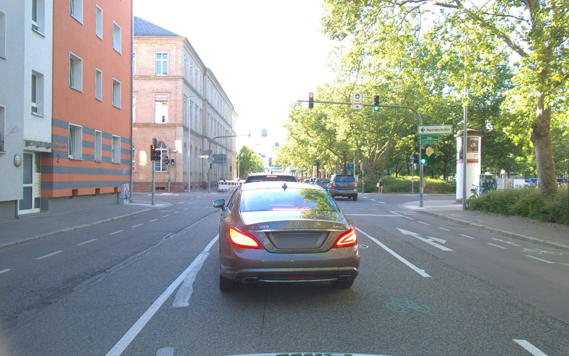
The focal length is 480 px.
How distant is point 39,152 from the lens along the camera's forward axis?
17123mm

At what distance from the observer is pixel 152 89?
145 feet

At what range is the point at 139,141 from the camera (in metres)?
44.1

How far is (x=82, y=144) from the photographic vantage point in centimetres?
2049

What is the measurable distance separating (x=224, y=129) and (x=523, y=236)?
213 ft

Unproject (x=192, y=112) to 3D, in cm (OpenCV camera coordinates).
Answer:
(-1002, -616, 4979)

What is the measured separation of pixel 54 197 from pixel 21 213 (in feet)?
5.20

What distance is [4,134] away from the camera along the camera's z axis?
14687 mm

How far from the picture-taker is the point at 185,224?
16.1 meters

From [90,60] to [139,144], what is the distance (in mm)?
23504

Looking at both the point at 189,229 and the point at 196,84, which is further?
the point at 196,84

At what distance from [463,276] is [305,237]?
339 centimetres

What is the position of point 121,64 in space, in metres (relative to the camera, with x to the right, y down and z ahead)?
(-8.90, -5.59, 25.37)

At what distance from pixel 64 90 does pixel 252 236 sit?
15.9 metres

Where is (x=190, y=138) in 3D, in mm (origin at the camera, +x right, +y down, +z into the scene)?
(-9993, -3575, 48493)

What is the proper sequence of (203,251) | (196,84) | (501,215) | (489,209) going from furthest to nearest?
(196,84), (489,209), (501,215), (203,251)

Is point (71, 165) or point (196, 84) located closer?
point (71, 165)

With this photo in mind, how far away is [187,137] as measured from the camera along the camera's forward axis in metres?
46.8

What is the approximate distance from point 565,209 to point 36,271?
1446 centimetres

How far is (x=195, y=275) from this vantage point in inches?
298

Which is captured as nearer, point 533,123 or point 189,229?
point 189,229

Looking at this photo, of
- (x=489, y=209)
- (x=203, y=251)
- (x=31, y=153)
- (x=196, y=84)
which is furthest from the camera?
(x=196, y=84)

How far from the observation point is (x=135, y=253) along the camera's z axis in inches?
392
